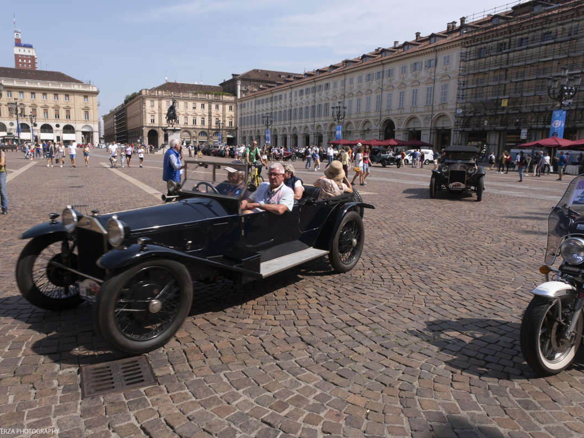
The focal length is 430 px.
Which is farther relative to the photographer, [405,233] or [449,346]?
[405,233]

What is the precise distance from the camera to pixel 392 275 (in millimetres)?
5581

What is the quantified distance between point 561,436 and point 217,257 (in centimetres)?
286

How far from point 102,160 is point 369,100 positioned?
35.1 metres

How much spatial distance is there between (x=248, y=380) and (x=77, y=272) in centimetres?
175

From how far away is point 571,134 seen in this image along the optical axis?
38939 mm

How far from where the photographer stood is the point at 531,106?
41.4m

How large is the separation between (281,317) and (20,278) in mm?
2420

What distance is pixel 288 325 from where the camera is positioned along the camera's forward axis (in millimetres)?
3985

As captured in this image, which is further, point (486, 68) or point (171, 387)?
point (486, 68)

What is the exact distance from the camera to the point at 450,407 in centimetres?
282

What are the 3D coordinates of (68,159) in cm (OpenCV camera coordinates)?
(-2033, -539, 3884)

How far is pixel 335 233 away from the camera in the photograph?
5.37 metres

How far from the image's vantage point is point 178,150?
28.4ft

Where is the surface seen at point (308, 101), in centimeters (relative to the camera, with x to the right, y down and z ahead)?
(274, -1920, 7052)

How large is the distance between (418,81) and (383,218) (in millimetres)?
45297

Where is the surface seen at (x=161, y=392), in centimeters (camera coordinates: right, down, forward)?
(-88, 117, 290)

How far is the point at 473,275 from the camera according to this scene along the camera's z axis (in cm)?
560

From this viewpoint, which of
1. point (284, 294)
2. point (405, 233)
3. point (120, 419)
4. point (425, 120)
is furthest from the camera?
point (425, 120)

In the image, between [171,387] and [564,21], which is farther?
[564,21]

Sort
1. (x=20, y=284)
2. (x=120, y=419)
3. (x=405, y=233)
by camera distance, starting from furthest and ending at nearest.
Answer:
(x=405, y=233) > (x=20, y=284) > (x=120, y=419)

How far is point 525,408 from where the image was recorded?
2825 millimetres

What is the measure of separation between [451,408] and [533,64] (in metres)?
46.7
